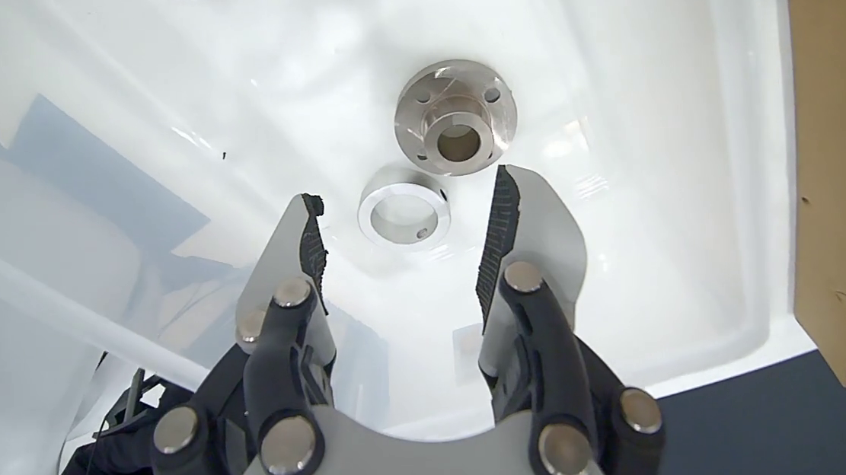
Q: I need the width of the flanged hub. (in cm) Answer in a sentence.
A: The width across the flanged hub works out to 5.5 centimeters.
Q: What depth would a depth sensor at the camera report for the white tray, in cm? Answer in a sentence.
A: The depth of the white tray is 14.9 centimeters.
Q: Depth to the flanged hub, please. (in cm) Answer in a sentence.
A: The depth of the flanged hub is 15.0 centimeters.
